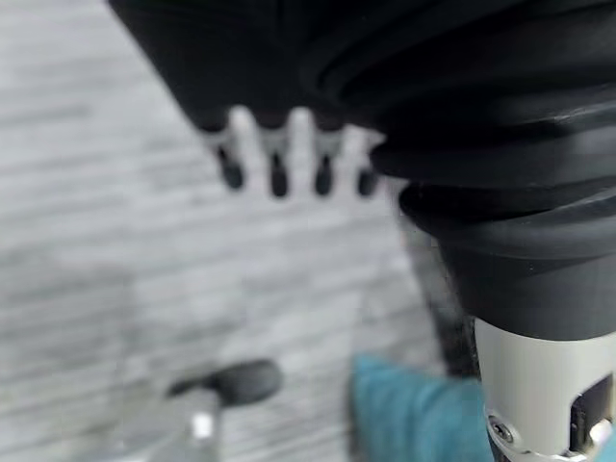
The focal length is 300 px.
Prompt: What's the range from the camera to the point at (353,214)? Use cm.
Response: 63.4 centimetres.

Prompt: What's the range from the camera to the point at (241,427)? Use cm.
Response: 50.6 centimetres.

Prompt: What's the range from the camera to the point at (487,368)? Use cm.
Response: 11.1 centimetres.

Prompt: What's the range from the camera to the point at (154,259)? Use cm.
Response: 56.0 centimetres.

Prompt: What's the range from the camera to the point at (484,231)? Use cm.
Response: 7.2 centimetres.

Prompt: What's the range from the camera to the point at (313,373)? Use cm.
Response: 54.5 centimetres.

